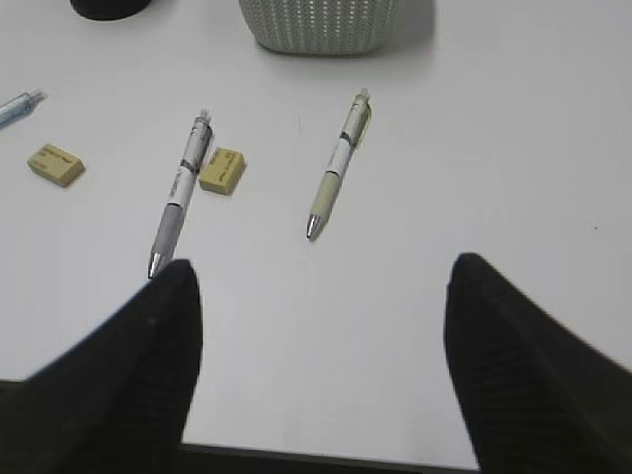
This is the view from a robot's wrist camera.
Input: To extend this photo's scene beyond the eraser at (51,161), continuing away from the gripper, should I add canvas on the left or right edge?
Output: Left.
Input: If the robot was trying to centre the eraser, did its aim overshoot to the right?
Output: Yes.
